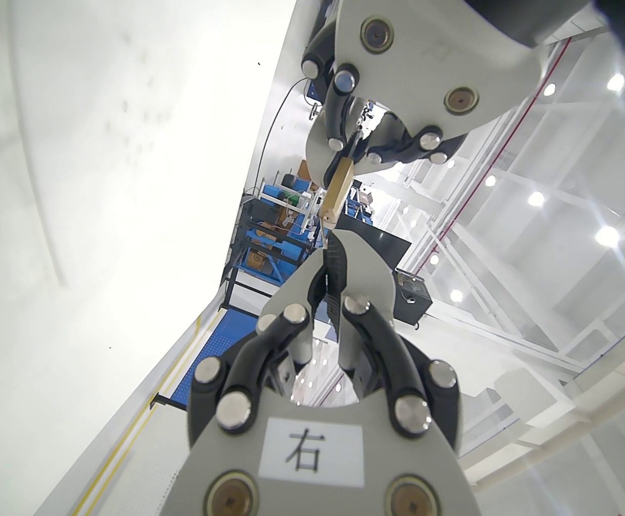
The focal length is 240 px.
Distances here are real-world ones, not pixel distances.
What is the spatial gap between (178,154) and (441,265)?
6510 millimetres

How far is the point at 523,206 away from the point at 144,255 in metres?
6.215

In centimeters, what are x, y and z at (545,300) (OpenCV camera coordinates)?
(405.6, 75.2, 394.4)

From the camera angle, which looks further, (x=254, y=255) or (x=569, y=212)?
(x=569, y=212)

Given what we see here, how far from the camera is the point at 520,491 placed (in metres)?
3.864

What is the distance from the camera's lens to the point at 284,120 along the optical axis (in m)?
2.872

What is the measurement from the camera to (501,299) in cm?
452.5

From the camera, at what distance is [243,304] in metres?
3.876

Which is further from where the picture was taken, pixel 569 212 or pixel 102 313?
pixel 569 212

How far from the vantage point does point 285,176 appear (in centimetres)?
420.2

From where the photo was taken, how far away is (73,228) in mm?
183

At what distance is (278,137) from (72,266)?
3.171 m

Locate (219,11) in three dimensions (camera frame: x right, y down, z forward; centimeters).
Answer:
(-9.4, -24.6, 21.4)

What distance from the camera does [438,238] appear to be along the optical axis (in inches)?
237.92

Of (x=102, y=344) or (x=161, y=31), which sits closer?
(x=161, y=31)

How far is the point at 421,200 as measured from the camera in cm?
576.1

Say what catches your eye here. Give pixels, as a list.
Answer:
- key (323, 235)
- lock (337, 190)

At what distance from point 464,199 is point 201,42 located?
6.707m
